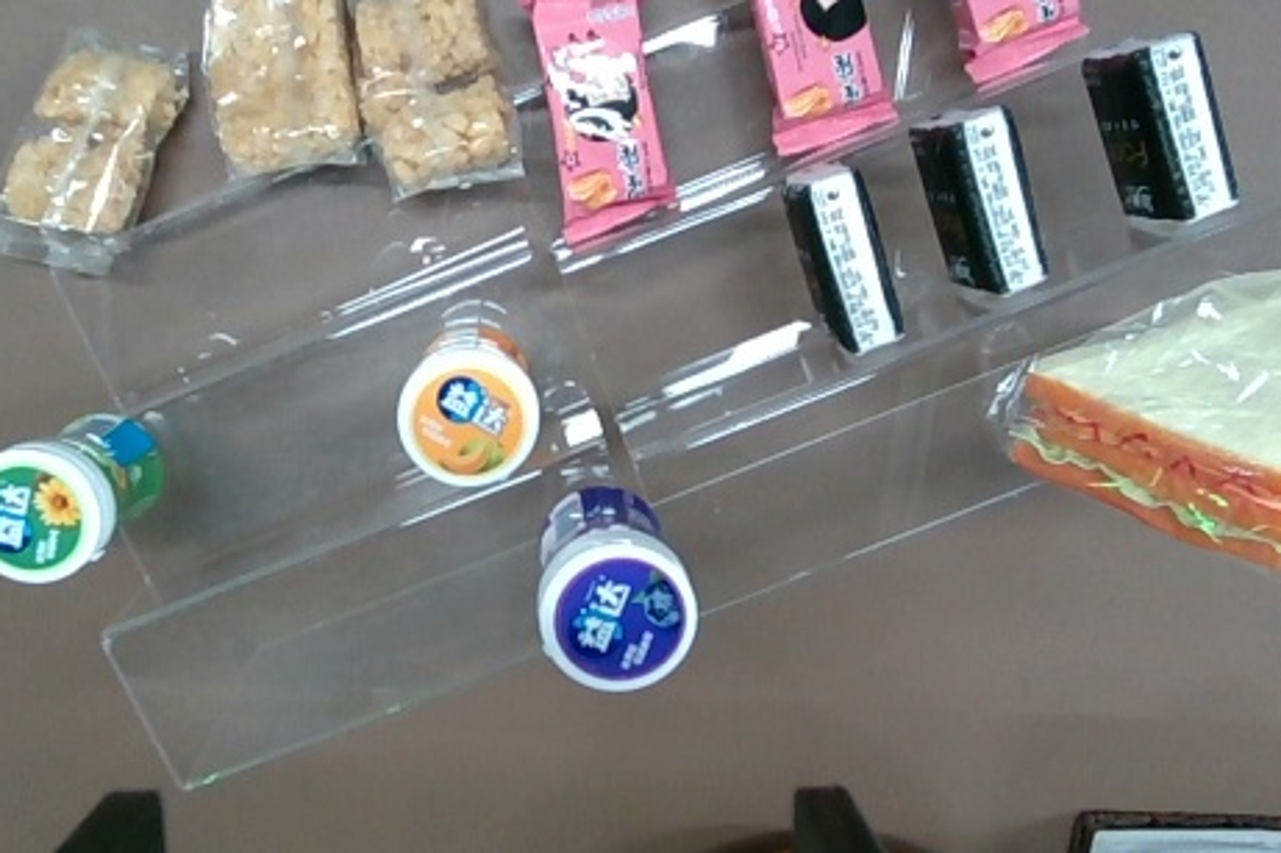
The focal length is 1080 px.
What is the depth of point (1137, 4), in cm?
55.1
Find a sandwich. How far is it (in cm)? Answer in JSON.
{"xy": [1196, 418], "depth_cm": 38.0}
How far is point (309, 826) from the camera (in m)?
0.638
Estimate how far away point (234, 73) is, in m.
0.519
